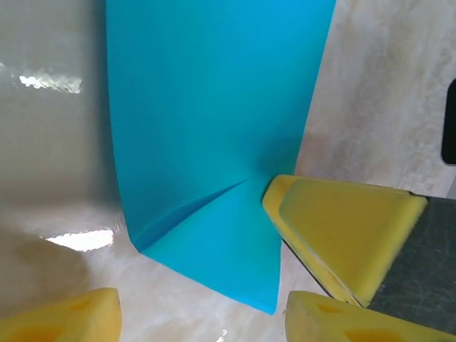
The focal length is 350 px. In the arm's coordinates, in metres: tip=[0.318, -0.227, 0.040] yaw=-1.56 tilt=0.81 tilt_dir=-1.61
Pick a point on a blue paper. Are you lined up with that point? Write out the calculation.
Blue paper: pixel (216, 49)
Where the gripper would land if lowered vertically: (149, 264)
Error right in the picture ≈ 0.030 m
Error up in the picture ≈ 0.062 m
Picture right, in the arm's axes = (cos(yaw), sin(yaw)) = (cos(-1.56), sin(-1.56)) = (0.011, -1.000)
Picture up, in the arm's axes = (-sin(yaw), cos(yaw)) = (1.000, 0.011)
Move = error right · picture right + error up · picture up = 0.030 · (0.011, -1.000) + 0.062 · (1.000, 0.011) = (0.062, -0.029) m
Target = tip + move = (0.318, -0.227) + (0.062, -0.029) = (0.380, -0.256) m
Distance to move = √(0.062² + (-0.029)²) = 0.068 m
Lined up (within 0.02 m)? 0.068 ≥ 0.02, so no
